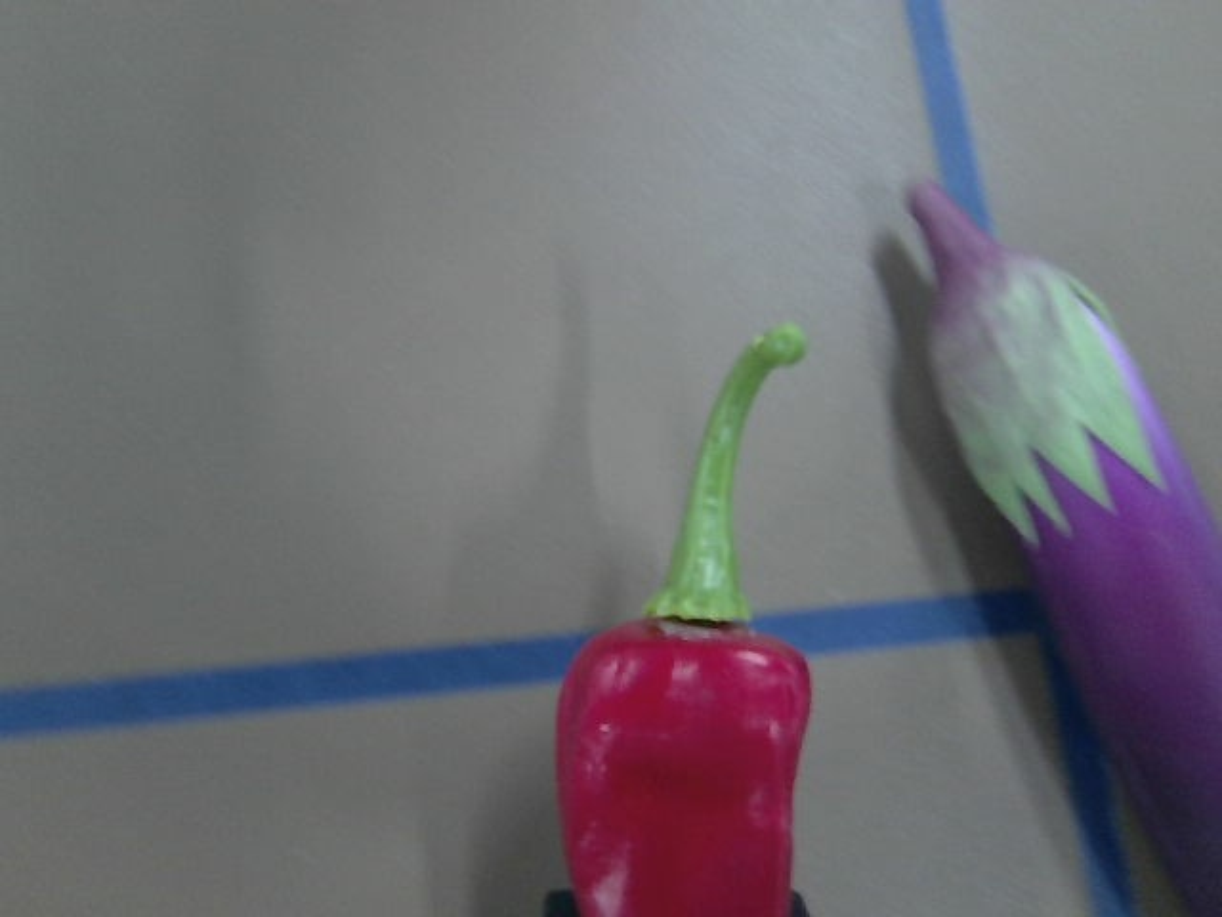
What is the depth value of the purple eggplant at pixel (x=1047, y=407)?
About 0.164 metres
